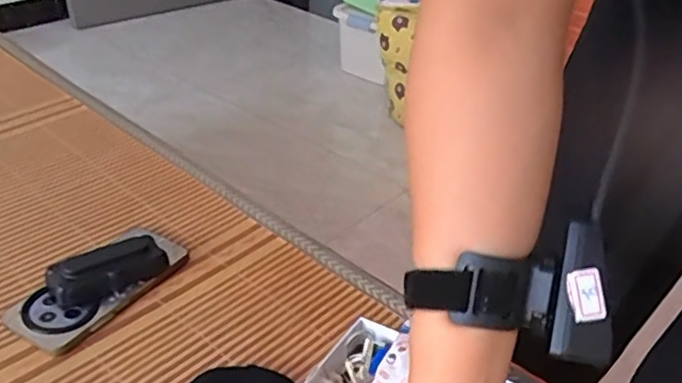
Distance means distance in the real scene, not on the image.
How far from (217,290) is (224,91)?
61.63 inches

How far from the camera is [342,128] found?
6.498ft

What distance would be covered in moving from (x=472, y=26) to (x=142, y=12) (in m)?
2.57

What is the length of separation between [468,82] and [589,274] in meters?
0.11

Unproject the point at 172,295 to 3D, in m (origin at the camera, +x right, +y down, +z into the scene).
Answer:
(-0.171, 0.107, 0.642)

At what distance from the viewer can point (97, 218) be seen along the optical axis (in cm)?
76.2

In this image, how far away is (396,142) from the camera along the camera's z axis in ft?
6.23

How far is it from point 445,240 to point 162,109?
185.5cm

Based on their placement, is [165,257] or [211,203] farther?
[211,203]

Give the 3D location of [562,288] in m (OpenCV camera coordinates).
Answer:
(0.110, 0.048, 0.307)

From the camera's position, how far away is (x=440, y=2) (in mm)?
295

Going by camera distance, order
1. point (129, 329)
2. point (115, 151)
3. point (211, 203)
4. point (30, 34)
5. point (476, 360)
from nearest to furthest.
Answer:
point (476, 360), point (129, 329), point (211, 203), point (115, 151), point (30, 34)

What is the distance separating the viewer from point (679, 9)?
363mm

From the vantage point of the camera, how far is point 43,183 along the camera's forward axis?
0.81 meters

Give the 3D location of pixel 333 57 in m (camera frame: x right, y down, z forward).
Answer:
(-0.027, -0.465, 2.232)

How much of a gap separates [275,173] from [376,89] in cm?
48.0

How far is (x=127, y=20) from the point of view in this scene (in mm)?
2595

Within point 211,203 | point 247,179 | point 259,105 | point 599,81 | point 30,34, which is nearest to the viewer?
point 599,81

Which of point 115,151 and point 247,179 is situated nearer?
point 115,151

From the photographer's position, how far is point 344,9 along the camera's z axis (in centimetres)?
207.5

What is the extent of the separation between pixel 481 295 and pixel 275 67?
79.05 inches

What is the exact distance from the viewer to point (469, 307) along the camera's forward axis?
295 mm

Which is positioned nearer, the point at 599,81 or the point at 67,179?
the point at 599,81
